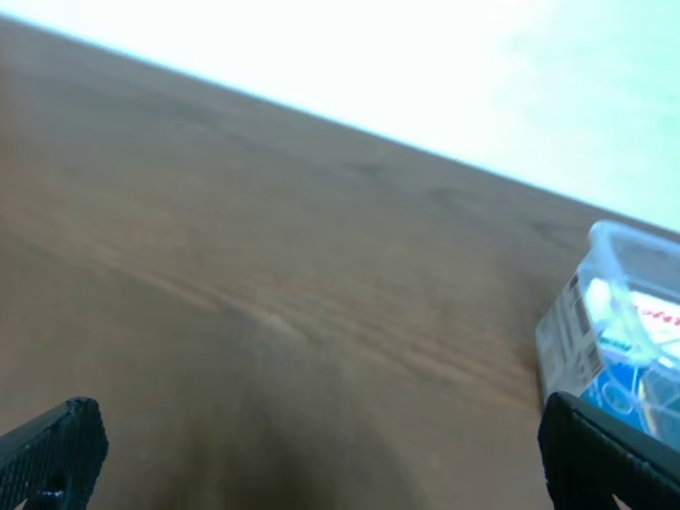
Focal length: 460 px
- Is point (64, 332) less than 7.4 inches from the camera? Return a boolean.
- False
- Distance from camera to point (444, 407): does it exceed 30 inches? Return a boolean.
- False
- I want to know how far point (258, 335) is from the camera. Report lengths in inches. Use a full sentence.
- In camera coordinates, point (258, 335) has a depth of 11.6 inches.
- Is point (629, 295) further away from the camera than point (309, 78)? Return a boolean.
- False
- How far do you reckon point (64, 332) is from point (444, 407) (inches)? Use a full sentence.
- Point (444, 407) lies at a distance from point (64, 332) of about 9.2 inches.
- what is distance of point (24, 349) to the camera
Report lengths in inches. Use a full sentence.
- The range from the camera to point (24, 349) is 9.5 inches.
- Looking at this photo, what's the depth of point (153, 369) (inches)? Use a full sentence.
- The camera sees point (153, 369) at a depth of 10.1 inches.
